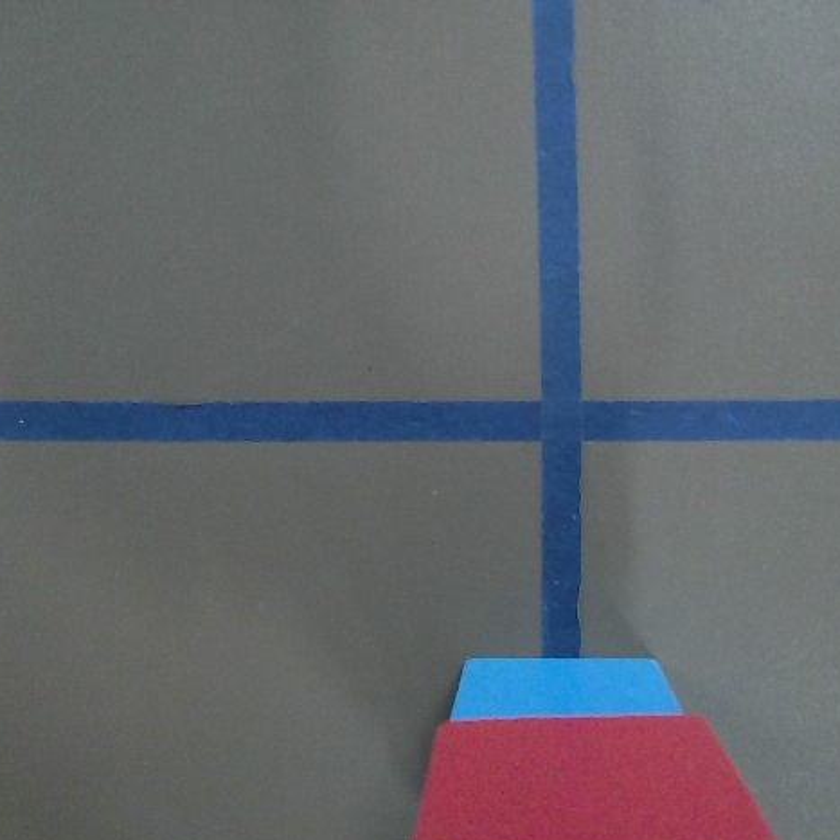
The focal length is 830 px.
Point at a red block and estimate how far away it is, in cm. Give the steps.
Position in the image: (603, 790)
Endpoints: (425, 789), (747, 789)
Apparent span = 747 - 425 = 322 px
Real span: about 5.2 cm
Distance = focal length * real span / apparent span = 830 * 5.2 / 322 = 13.4 cm
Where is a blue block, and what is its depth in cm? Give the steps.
Position in the image: (500, 688)
Endpoints: (458, 690), (667, 684)
Apparent span = sqrt((667 - 458)^2 + (690 - 684)^2) = 209 px
Real span: about 4.8 cm
Distance = focal length * real span / apparent span = 830 * 4.8 / 209 = 19.1 cm
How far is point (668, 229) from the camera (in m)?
0.206
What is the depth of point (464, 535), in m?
0.211
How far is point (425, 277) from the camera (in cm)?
20.8
